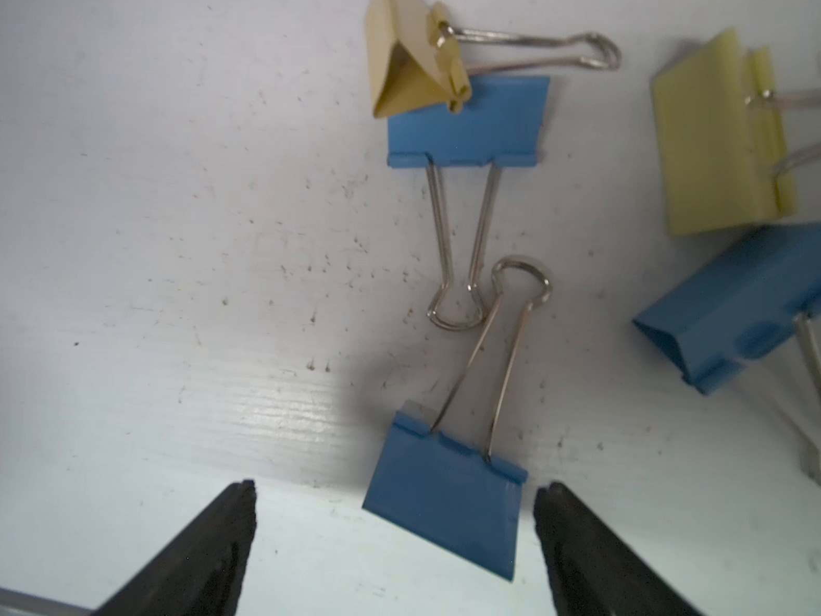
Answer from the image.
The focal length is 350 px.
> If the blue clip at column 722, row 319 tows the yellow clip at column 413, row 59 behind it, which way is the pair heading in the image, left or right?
right
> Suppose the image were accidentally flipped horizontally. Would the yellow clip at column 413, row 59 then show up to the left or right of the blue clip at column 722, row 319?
right
